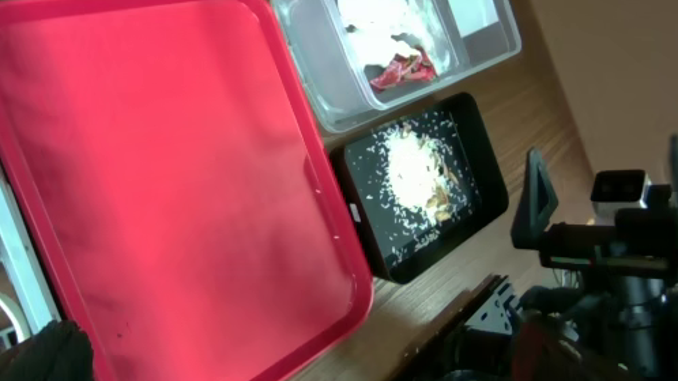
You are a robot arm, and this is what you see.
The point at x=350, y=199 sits 20.2 in from the camera.
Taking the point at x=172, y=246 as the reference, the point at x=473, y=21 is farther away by 9.6 in.
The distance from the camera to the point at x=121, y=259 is 14.7 in.
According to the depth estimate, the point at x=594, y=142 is 34.6 in from the camera.
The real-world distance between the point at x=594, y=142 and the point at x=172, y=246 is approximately 32.0 in.
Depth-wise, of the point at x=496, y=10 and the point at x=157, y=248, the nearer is the point at x=157, y=248.
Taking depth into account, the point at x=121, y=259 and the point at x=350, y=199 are 9.9 in apart.
